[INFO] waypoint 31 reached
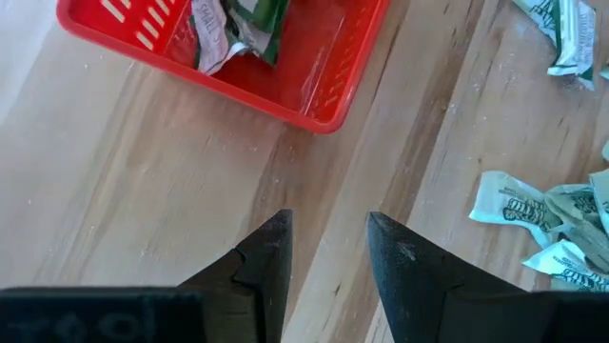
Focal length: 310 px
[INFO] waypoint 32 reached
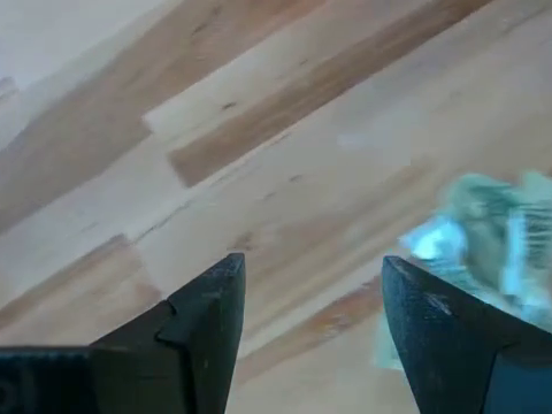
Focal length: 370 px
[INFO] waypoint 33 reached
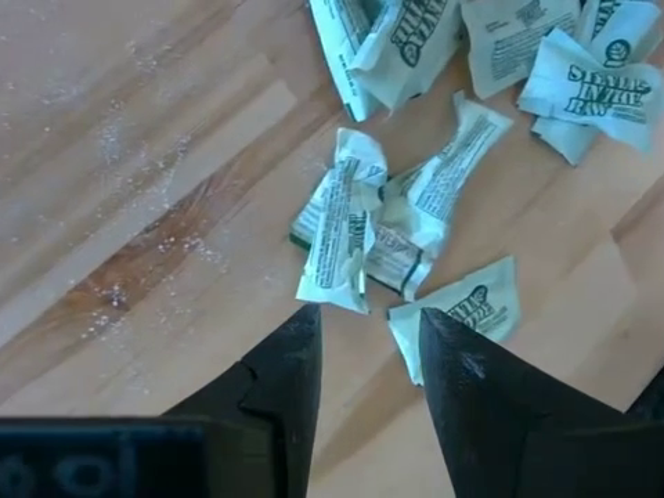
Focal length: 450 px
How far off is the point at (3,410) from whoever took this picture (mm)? Approximately 126 mm
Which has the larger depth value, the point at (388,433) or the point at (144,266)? The point at (388,433)
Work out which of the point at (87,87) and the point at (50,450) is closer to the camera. The point at (50,450)
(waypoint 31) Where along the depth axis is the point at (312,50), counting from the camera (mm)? Approximately 176 mm
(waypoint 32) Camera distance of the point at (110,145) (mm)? Approximately 192 mm
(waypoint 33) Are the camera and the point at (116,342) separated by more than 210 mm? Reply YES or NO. NO
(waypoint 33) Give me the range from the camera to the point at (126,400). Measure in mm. Approximately 138 mm
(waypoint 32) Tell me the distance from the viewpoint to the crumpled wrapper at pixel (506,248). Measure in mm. Approximately 175 mm
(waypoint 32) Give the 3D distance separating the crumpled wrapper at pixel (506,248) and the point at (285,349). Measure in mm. Approximately 119 mm
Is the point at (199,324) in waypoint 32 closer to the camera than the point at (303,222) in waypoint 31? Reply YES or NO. YES
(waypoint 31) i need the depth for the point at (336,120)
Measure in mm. Approximately 119 mm
